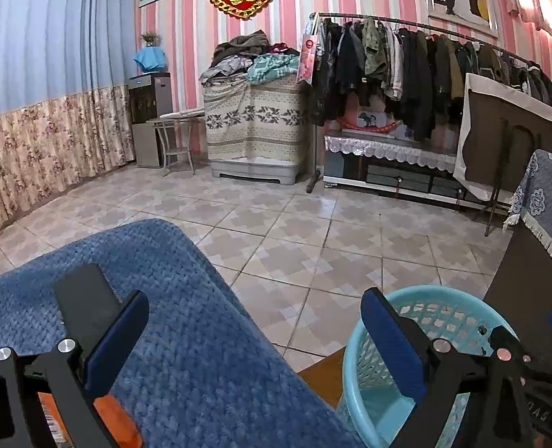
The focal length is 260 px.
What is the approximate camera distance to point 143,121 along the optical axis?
2.38 metres

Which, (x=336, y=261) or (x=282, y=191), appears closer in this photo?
(x=336, y=261)

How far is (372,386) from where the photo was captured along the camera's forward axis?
0.37 metres

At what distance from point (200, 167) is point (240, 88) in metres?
0.99

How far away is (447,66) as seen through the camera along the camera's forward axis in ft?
3.96

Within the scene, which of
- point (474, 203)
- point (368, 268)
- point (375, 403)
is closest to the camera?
point (375, 403)

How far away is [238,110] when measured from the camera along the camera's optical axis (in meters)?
1.84

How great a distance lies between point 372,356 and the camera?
0.33 m

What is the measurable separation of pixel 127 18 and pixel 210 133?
199.6cm

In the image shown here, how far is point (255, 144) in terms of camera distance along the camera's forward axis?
76.45 inches

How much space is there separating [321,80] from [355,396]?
1.75m

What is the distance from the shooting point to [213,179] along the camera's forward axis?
217.5cm

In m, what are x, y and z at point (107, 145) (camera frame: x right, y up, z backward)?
(-1.819, 0.862, -2.304)

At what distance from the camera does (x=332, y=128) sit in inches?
79.66

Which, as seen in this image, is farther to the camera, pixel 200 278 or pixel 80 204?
pixel 80 204

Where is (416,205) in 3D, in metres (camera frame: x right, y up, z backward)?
(1.078, 0.133, -1.776)

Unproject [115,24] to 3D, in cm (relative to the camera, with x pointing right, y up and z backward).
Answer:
(-172.5, 224.4, -182.5)

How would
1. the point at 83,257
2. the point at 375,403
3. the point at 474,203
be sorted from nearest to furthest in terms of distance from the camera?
the point at 83,257 < the point at 375,403 < the point at 474,203

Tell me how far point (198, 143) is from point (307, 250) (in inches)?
68.97

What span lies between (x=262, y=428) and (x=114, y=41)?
10.797 feet

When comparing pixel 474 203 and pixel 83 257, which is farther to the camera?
pixel 474 203

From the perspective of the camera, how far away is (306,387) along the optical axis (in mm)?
210

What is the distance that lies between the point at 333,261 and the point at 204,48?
2.36 metres
